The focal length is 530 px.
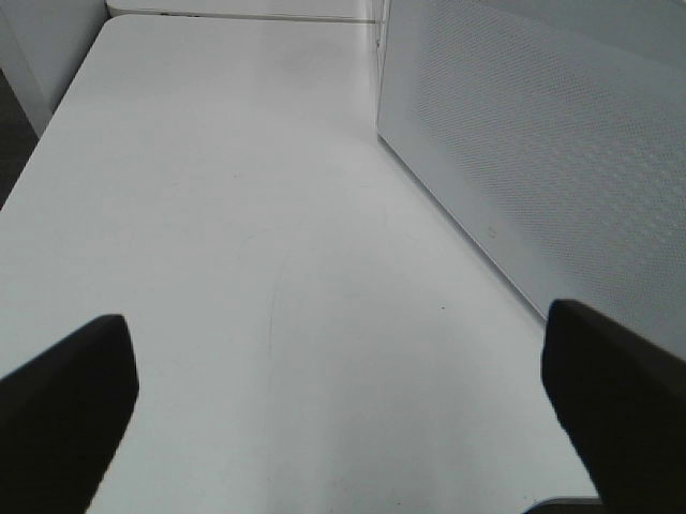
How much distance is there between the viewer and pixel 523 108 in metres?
0.353

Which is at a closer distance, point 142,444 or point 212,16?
point 142,444

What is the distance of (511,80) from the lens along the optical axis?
0.354 metres

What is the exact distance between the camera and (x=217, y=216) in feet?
1.567

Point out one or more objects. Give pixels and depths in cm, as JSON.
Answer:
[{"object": "perforated white panel", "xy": [536, 140], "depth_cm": 35.3}]

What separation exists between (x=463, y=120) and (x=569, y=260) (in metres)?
0.133

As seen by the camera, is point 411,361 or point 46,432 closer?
point 46,432

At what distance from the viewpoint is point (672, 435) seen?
0.081 meters

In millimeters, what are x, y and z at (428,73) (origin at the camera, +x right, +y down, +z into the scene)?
(71, -131, 435)

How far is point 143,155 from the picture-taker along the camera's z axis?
0.526 metres

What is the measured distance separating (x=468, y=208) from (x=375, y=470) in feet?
0.731

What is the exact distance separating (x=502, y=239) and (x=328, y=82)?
0.298 metres

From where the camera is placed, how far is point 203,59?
2.091 feet

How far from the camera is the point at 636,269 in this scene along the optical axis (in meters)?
0.314

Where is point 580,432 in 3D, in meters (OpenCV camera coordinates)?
(0.049, 0.041, 0.109)

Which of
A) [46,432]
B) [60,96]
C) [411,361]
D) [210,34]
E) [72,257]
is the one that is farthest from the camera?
[210,34]

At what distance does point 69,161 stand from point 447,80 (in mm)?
365

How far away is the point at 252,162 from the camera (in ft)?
1.724
